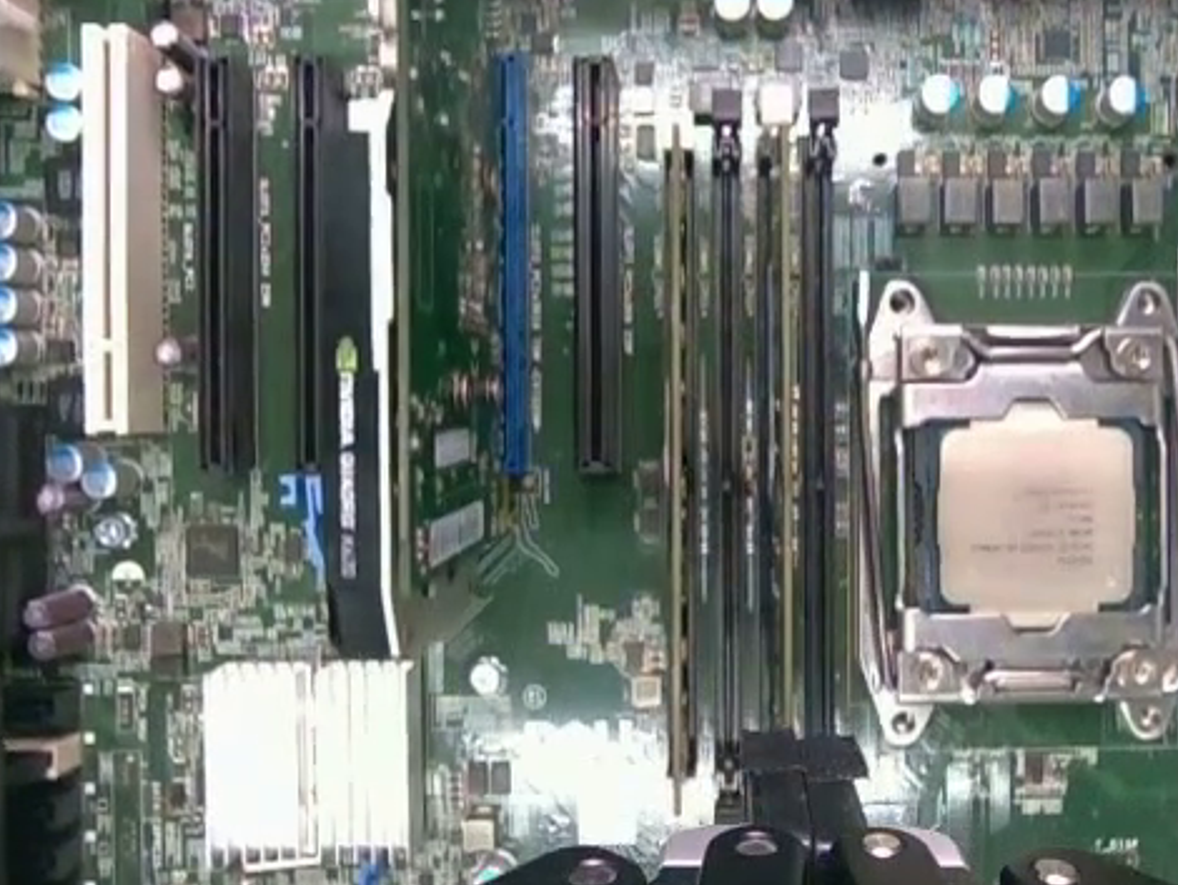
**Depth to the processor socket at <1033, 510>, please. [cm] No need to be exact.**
Looking through the camera, the processor socket at <1033, 510> is about 22 cm away.

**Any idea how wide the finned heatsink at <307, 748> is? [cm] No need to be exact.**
To fit around the finned heatsink at <307, 748>, the fingers should spread 4 cm.

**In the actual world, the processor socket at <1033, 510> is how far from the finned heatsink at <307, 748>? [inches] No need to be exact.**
A straight line from the processor socket at <1033, 510> to the finned heatsink at <307, 748> would be 6 in long.

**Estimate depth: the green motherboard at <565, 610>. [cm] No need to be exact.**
From where the picture was taken, the green motherboard at <565, 610> is about 22 cm away.

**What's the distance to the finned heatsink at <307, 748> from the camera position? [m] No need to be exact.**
The finned heatsink at <307, 748> appears at a camera distance of 0.21 m.

